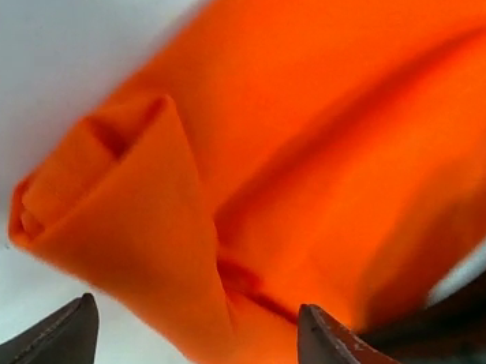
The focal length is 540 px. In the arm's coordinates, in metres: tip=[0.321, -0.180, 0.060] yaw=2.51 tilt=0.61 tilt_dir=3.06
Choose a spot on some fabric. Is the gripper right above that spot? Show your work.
Fabric: at (391, 77)
Where the gripper would land: (154, 263)
Offset right in the image: about 0.110 m
Offset up in the image: about 0.041 m
Image right, in the arm's axes = (cos(yaw), sin(yaw)) = (cos(2.51), sin(2.51)) = (-0.807, 0.590)
Image up, in the arm's axes = (-sin(yaw), cos(yaw)) = (-0.590, -0.807)
Move = offset right * image right + offset up * image up = 0.110 * (-0.807, 0.590) + 0.041 * (-0.590, -0.807) = (-0.113, 0.032) m
Target = tip + move = (0.321, -0.180) + (-0.113, 0.032) = (0.208, -0.148) m
Distance to move = sqrt((-0.113)^2 + 0.032^2) = 0.117 m
Lined up (within 0.02 m)? 0.117 >= 0.02, so no
